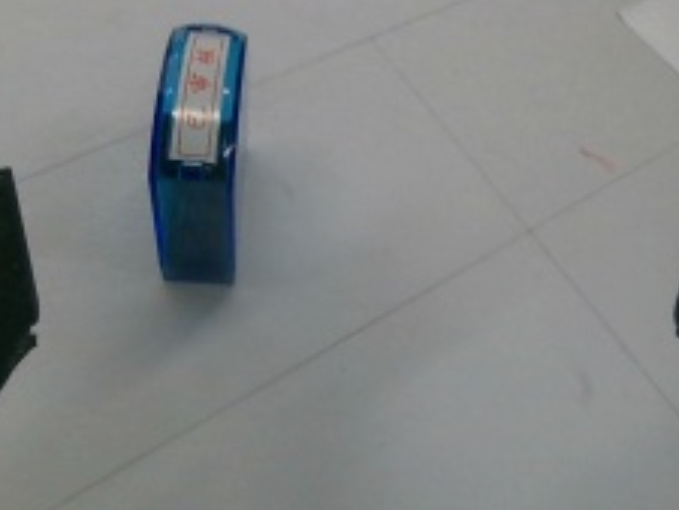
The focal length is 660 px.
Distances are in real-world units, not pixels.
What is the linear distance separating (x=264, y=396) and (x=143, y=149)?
0.290ft

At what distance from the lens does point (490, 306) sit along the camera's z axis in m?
0.198

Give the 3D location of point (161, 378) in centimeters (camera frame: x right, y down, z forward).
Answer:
(-4.8, 3.3, 17.3)

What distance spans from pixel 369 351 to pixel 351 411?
0.018 m

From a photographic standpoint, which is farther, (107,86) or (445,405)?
(107,86)

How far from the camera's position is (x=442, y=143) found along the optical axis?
0.223m

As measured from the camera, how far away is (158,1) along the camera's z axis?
0.768 ft

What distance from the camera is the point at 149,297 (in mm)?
183

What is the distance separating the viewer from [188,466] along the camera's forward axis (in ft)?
0.539

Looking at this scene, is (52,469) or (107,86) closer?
(52,469)

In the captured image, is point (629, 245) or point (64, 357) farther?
point (629, 245)

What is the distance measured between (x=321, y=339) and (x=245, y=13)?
12.7 cm

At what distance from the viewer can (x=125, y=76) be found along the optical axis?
8.54 inches

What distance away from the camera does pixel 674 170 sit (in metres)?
0.231

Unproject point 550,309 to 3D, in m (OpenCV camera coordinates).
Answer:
(0.063, 0.016, 0.200)

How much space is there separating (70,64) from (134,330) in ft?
0.324

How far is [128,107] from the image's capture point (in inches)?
8.33
